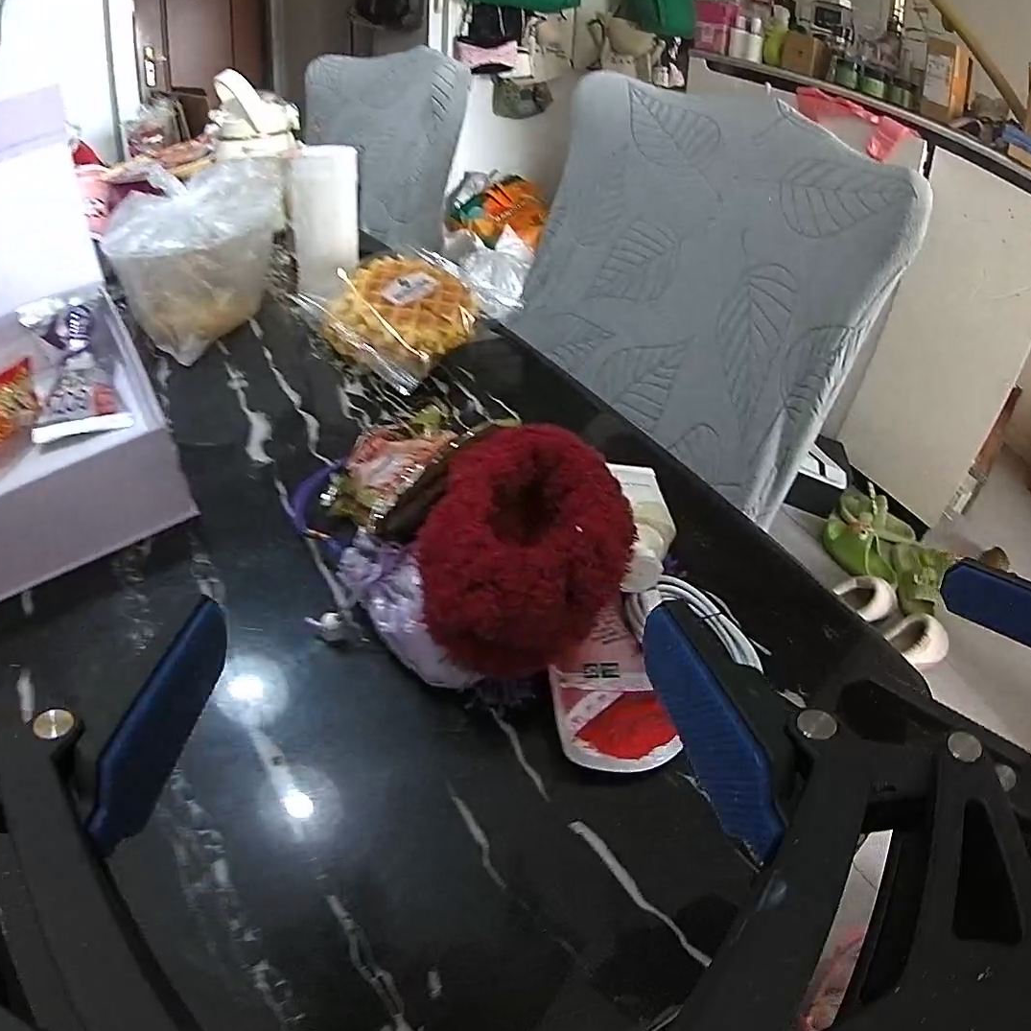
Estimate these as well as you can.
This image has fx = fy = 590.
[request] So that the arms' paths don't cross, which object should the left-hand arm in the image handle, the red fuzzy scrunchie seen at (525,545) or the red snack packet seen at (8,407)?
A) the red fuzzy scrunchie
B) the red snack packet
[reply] B) the red snack packet
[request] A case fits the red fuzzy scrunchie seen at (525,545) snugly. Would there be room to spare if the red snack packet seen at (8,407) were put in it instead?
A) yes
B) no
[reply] A) yes
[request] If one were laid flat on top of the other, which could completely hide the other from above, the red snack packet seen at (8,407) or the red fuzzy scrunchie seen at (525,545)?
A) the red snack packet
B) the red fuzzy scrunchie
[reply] B) the red fuzzy scrunchie
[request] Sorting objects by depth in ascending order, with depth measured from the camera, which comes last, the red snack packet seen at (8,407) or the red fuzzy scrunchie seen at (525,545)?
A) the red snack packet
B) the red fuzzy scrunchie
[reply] A) the red snack packet
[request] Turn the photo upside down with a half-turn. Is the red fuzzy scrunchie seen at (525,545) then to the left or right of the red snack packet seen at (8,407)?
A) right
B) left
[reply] B) left
